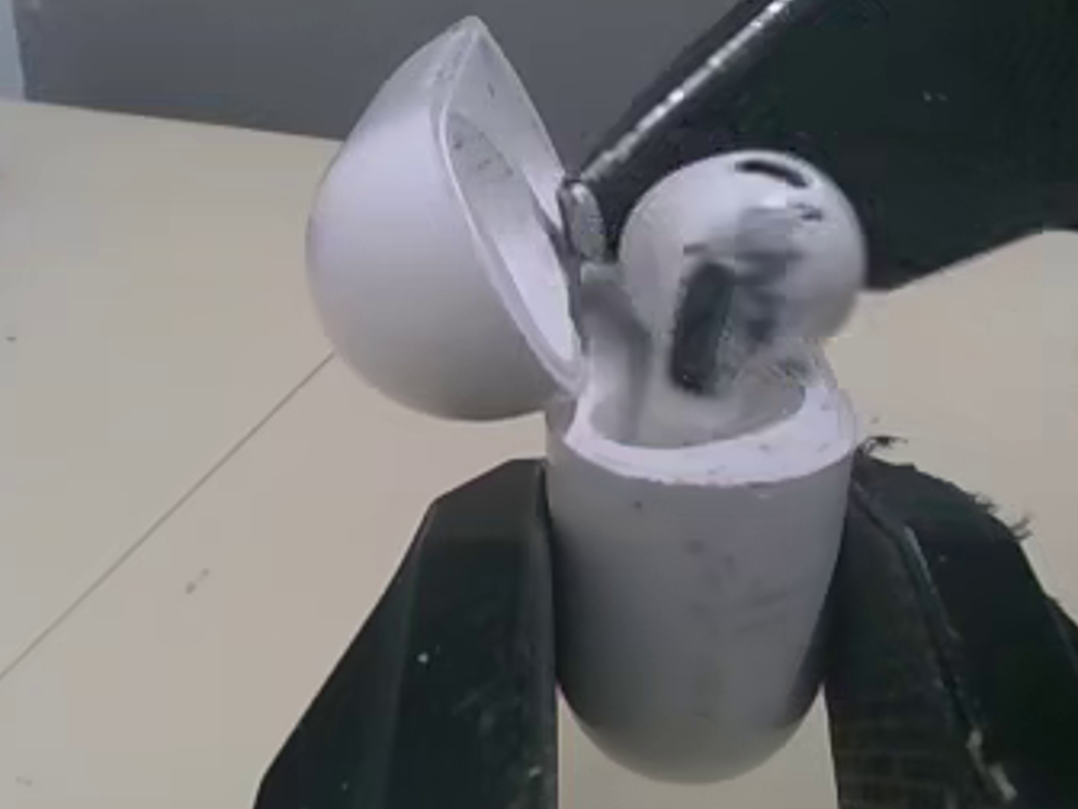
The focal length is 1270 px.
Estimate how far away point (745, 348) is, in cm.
7.4
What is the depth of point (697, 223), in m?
0.072
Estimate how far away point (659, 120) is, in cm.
8.7
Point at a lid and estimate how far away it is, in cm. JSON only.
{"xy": [434, 261], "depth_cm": 7.2}
